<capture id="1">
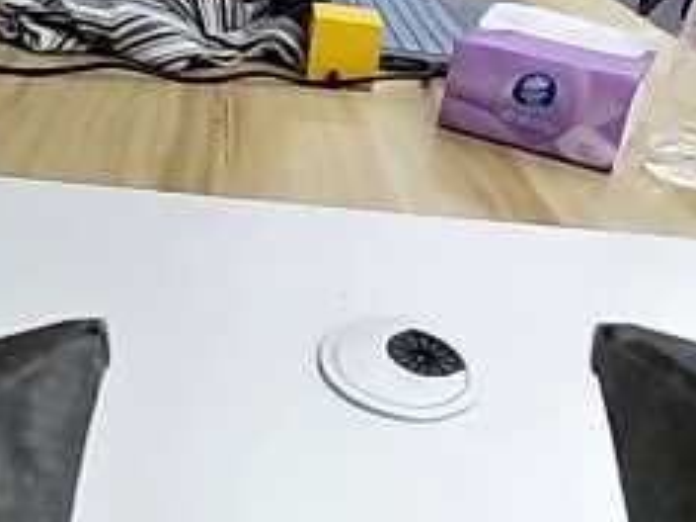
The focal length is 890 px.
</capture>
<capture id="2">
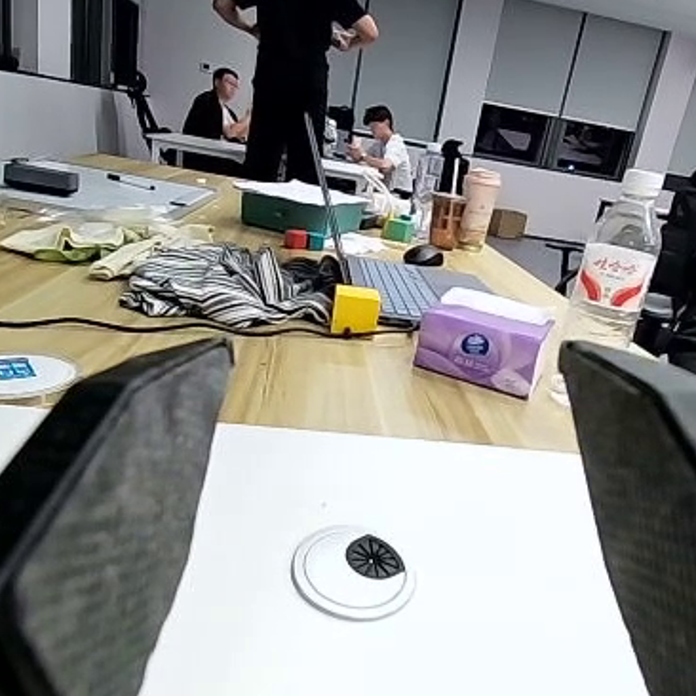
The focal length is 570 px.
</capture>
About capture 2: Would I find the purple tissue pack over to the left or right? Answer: right
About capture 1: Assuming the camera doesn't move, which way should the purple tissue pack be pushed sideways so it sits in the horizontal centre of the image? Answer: left
